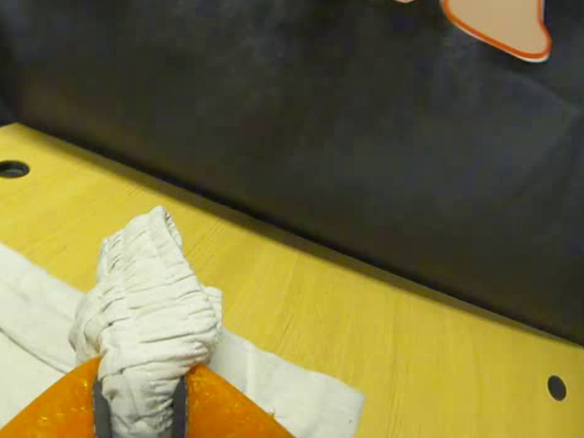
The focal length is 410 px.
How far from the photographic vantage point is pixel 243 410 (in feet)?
0.35

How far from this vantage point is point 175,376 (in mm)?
123

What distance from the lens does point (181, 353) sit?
0.413ft

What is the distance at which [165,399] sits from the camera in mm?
117
